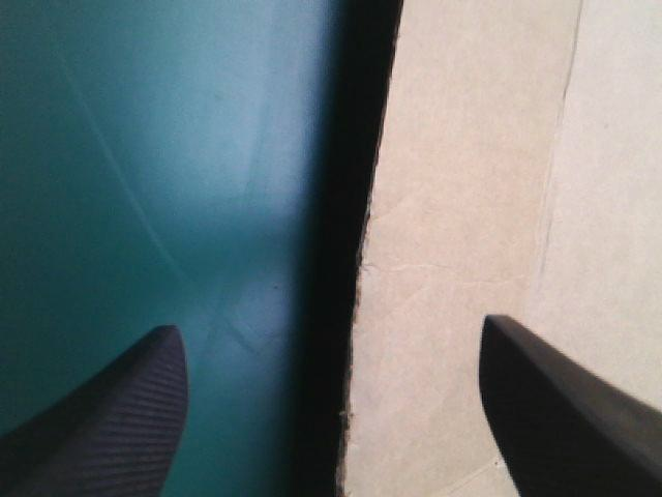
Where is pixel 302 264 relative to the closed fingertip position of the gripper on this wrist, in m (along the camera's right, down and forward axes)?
(-0.010, -0.016, 0.065)

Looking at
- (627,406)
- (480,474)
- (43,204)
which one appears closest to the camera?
(627,406)

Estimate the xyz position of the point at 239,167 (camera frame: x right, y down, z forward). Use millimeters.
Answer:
(-29, -19, 172)

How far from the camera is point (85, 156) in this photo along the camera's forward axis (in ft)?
0.508

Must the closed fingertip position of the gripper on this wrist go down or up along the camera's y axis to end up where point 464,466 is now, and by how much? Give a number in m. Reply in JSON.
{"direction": "down", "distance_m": 0.074}

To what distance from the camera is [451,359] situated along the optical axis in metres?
0.214

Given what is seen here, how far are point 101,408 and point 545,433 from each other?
0.074 m

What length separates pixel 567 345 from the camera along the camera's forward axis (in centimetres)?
24.1

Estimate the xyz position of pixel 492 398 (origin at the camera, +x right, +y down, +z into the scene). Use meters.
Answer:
(0.036, 0.038, 0.111)

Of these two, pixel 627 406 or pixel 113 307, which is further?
pixel 113 307

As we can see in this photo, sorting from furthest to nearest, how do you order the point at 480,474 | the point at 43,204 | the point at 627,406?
the point at 480,474 > the point at 43,204 > the point at 627,406

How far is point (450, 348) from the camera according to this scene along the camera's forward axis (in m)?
0.213

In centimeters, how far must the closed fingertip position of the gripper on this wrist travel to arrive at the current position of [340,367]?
8.0

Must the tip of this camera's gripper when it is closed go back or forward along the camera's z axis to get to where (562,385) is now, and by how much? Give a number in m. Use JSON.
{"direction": "back", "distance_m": 0.035}

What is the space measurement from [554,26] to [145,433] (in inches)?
8.44

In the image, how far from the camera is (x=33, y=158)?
0.491 feet

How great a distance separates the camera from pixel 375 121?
0.188 m

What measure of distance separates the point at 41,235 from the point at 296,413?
0.107 m

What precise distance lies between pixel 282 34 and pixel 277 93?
0.063 ft

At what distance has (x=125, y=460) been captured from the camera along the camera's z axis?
0.289ft

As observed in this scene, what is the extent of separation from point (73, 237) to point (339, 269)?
8.9 centimetres

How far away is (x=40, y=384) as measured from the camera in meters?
0.158

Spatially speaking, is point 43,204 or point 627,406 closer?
point 627,406

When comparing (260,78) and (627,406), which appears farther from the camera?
(260,78)

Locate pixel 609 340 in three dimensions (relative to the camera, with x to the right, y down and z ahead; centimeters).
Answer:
(13.8, 5.7, 25.1)

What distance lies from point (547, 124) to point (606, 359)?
0.397 feet

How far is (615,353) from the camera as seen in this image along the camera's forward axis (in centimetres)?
25.4
